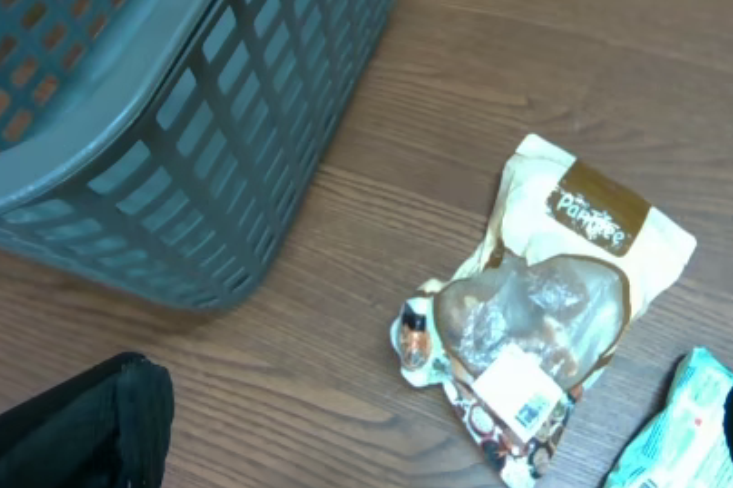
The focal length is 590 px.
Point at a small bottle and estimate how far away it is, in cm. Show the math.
Pixel: (414, 331)
Endpoints: (415, 314), (415, 369)
Span in the image = 369 - 314 = 55 px
True span ≈ 3.5 cm
Distance = focal length · true span / span in the image = 590 · 3.5 / 55 = 37.5 cm
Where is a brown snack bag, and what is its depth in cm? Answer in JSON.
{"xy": [507, 332], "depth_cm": 39.0}
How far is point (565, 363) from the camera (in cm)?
39.1
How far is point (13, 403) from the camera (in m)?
0.409
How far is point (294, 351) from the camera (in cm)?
42.3
